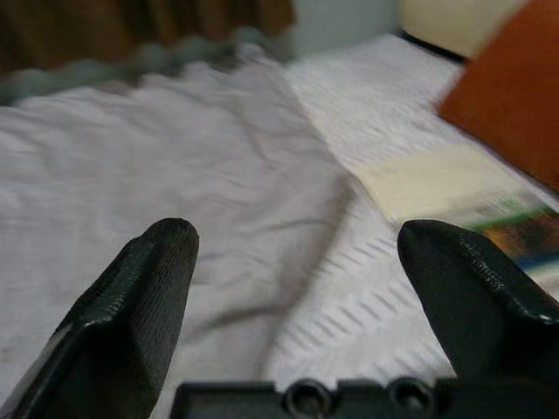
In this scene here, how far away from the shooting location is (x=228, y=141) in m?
0.700

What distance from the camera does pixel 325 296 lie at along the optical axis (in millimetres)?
413

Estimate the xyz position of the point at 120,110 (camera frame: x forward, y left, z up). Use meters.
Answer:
(0.886, 0.396, 0.242)

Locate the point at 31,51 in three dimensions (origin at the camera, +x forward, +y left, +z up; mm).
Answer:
(918, 645, 404)

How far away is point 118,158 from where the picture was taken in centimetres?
71.6

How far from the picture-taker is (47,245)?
1.733 ft

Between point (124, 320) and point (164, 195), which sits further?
point (164, 195)

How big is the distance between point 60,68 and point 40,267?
0.712 metres

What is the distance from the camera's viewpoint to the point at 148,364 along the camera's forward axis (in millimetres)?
68

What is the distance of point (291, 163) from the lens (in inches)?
24.14

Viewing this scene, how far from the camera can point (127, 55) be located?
0.894 meters

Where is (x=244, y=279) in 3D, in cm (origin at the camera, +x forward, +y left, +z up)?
(39.6, 3.8, -8.3)

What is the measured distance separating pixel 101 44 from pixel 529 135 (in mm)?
924

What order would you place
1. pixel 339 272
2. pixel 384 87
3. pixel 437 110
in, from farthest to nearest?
pixel 384 87 → pixel 437 110 → pixel 339 272

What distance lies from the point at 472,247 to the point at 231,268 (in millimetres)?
354

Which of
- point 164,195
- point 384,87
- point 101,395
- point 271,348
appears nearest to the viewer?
point 101,395

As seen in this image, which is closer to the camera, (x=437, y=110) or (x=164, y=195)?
(x=164, y=195)

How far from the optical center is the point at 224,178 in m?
0.605

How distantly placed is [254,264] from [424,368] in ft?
0.686

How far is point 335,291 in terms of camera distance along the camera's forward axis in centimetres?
41.7

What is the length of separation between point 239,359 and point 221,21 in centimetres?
85.1

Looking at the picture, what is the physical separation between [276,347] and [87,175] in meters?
0.515

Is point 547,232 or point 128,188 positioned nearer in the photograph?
point 547,232
